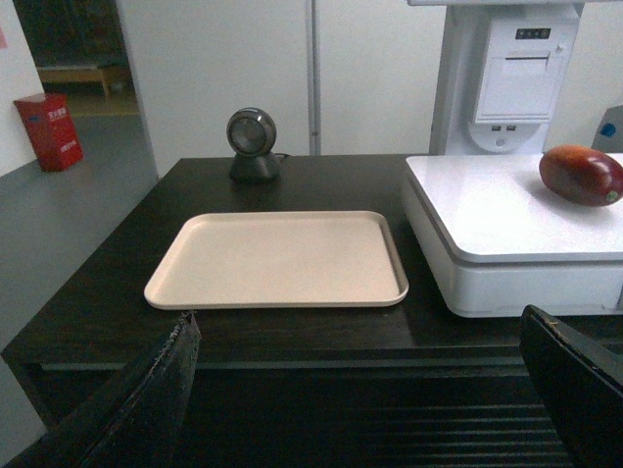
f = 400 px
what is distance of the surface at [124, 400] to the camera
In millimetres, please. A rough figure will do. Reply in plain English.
Looking through the camera, the surface at [124, 400] is about 71 mm away.
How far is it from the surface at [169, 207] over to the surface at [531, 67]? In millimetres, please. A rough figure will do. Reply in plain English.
The surface at [531, 67] lies at a distance from the surface at [169, 207] of about 604 mm.
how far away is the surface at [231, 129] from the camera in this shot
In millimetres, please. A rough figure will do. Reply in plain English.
The depth of the surface at [231, 129] is 734 mm.
